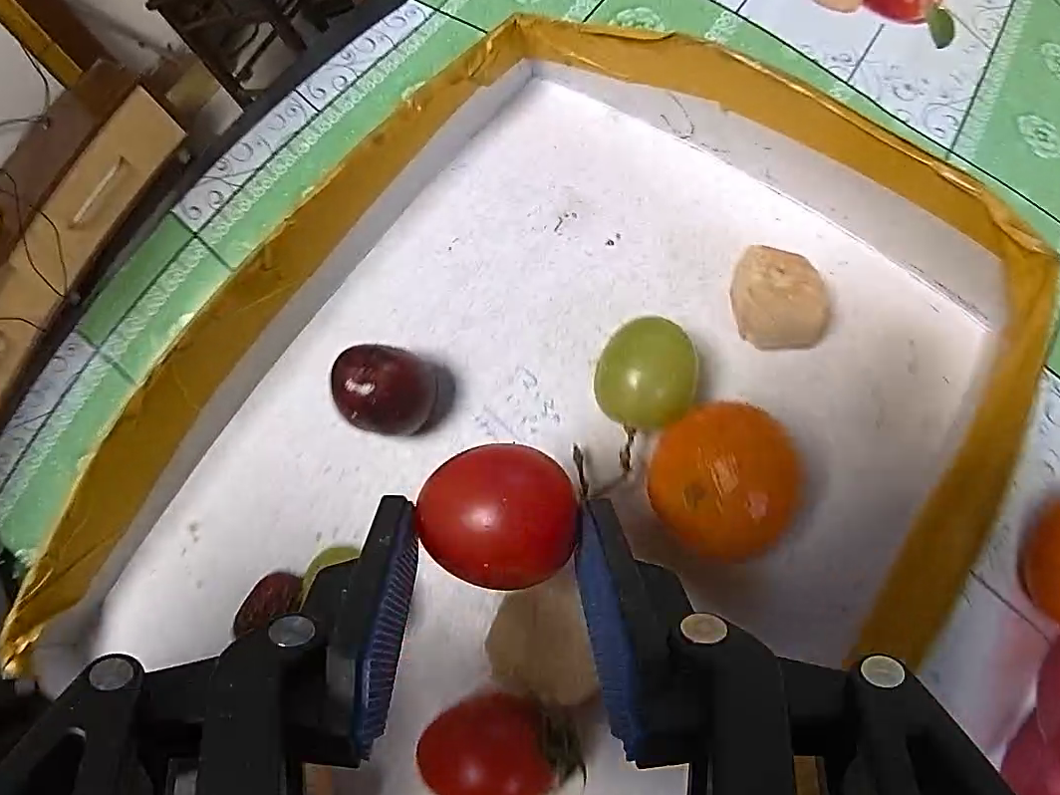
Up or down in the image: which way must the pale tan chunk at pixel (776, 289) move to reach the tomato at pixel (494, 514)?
Down.
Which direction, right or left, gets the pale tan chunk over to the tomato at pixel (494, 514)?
Left.
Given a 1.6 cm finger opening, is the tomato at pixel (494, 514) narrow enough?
Nope.
